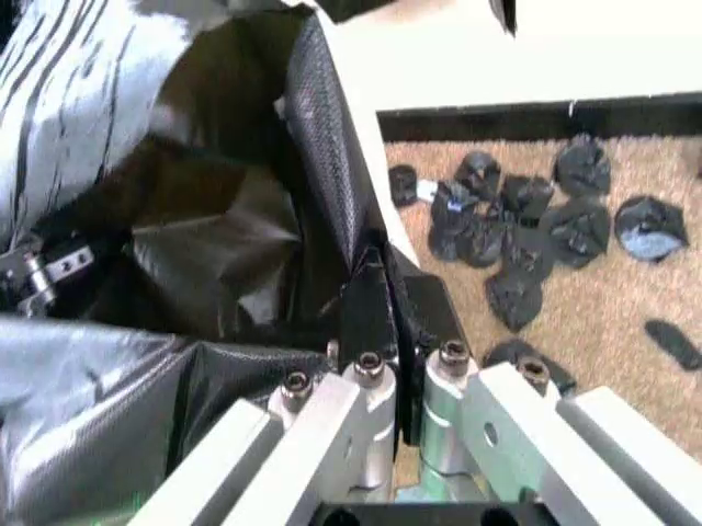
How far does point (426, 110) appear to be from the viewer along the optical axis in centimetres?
53.2

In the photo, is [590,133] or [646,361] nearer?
[646,361]

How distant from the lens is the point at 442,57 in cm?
46.2

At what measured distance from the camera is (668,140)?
1.465ft

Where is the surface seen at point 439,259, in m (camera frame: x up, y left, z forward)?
(0.007, -0.130, 0.506)

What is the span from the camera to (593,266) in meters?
0.429

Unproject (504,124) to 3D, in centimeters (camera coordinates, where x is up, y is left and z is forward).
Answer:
(15.2, -22.4, 50.7)

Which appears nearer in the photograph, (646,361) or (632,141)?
(646,361)

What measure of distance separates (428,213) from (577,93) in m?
0.218

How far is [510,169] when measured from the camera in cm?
50.8

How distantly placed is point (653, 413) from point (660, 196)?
200mm

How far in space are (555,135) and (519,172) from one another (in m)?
0.060

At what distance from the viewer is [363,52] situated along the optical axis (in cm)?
48.6

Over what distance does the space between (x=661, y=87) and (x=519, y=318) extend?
259 millimetres

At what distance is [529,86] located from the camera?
18.02 inches

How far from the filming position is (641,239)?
416 mm

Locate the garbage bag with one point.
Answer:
(208,251)
